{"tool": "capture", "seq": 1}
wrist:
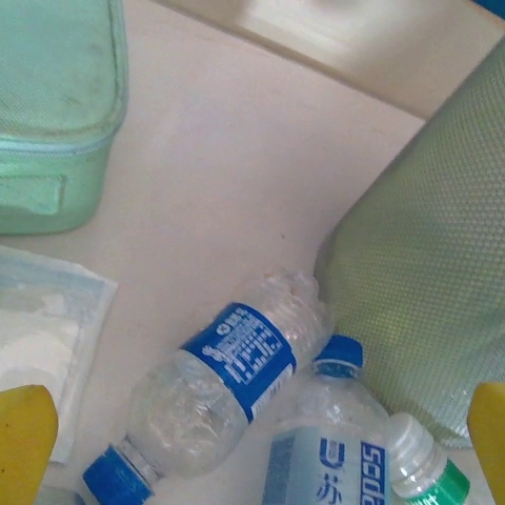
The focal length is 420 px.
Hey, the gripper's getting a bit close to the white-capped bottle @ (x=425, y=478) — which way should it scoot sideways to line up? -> right
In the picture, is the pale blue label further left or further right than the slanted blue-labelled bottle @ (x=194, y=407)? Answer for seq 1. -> right
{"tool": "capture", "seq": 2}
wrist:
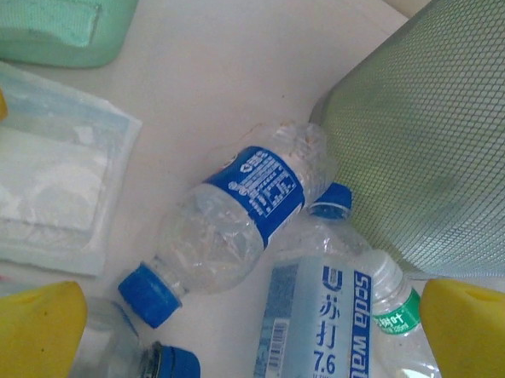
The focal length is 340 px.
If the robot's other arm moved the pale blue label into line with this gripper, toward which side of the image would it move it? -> left
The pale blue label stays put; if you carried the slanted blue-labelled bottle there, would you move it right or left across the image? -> right
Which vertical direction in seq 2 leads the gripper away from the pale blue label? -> up
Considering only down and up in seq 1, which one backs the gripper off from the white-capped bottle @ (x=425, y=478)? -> up
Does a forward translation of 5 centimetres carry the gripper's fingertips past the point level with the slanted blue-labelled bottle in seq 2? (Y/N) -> N
